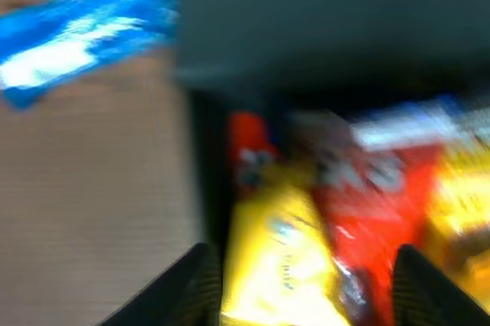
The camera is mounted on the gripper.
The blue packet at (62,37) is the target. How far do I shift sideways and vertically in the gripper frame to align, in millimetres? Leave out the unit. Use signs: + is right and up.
(-117, 25)

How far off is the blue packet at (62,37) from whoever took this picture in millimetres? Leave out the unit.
195

